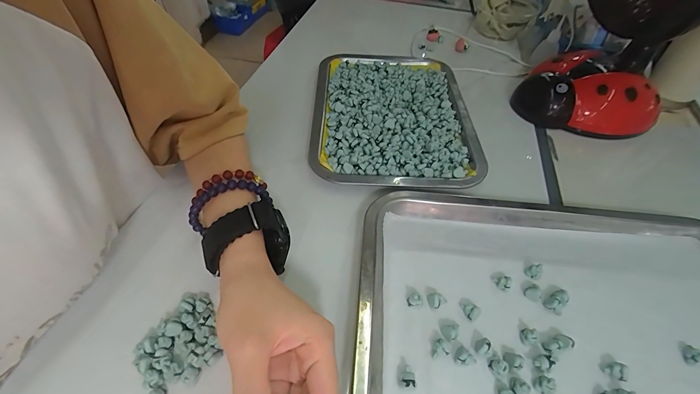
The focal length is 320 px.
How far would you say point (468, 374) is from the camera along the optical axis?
231 mm

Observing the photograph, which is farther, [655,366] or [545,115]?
[545,115]

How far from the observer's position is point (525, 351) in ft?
0.80

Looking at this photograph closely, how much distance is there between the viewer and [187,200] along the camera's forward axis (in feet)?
1.17

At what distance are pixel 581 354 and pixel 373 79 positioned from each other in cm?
36.1

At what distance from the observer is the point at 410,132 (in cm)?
36.5

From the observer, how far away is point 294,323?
0.20m

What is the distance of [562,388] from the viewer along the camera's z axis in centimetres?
22.5

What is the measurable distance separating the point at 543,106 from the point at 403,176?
0.25 metres

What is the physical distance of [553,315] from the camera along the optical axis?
0.26 m

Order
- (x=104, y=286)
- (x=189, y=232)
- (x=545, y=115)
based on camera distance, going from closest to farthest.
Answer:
(x=104, y=286), (x=189, y=232), (x=545, y=115)

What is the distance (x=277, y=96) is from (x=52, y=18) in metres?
0.73

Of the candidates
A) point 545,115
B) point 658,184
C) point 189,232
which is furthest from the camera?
point 658,184

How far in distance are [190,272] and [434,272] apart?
0.23m

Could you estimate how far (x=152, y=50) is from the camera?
230 mm

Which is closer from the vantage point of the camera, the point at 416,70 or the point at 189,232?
the point at 189,232

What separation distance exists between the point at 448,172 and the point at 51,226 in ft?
1.04

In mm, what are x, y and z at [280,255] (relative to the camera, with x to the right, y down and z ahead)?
(-54, 45, 249)

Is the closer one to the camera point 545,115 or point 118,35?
point 118,35

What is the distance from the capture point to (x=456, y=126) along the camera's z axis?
389 millimetres

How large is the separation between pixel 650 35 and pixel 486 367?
0.47 metres

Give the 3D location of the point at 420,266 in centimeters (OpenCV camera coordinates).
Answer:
(6.3, 6.1, 28.5)

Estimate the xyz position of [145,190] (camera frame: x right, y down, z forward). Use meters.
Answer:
(-0.197, -0.006, 0.312)
